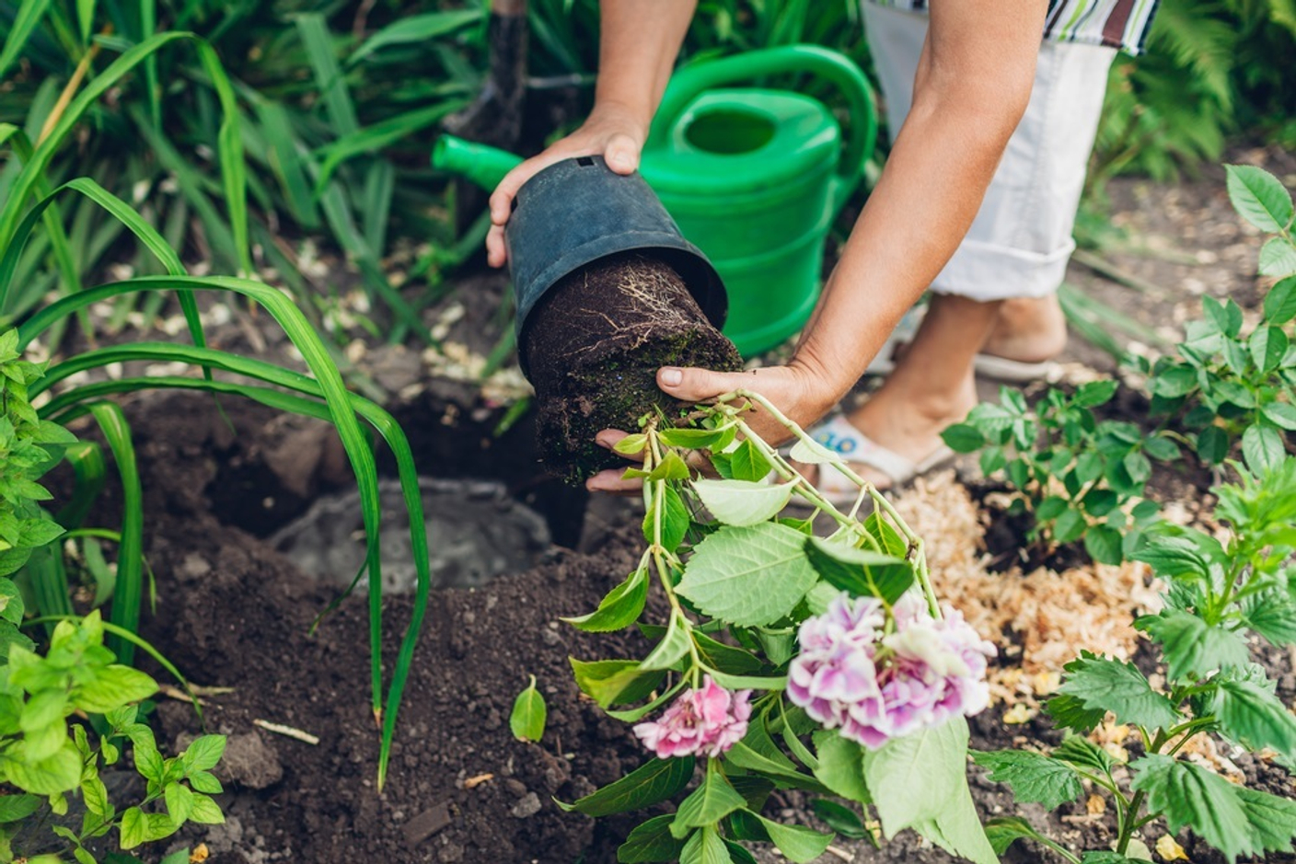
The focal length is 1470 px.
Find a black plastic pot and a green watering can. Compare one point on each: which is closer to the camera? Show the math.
Black plastic pot: pixel (595, 234), depth ≈ 113.4 cm
Green watering can: pixel (744, 178), depth ≈ 144.0 cm
Compare the depths: 113.4 < 144.0
Closer to the camera: black plastic pot
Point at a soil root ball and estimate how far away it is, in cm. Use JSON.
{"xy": [610, 354], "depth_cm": 109.4}
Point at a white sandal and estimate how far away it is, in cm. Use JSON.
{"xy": [869, 456], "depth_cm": 151.6}
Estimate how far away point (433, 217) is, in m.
1.827
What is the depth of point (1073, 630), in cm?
131.2
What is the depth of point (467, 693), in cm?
124.0
